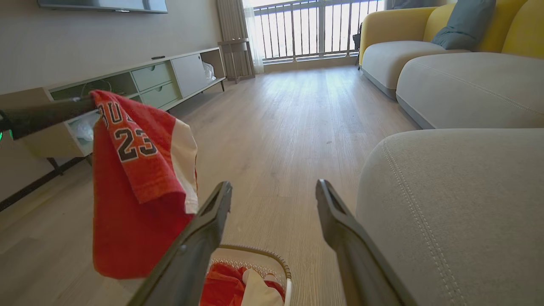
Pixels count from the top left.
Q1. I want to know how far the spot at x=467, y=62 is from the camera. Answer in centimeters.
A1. Approximately 91.0 cm

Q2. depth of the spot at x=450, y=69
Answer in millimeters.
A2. Approximately 903 mm

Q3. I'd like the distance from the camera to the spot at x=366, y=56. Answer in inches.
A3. Approximately 83.1 in

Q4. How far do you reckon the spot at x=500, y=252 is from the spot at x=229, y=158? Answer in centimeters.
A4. Approximately 104.3 cm

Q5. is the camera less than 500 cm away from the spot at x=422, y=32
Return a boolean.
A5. True

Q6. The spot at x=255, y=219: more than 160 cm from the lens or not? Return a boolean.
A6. False

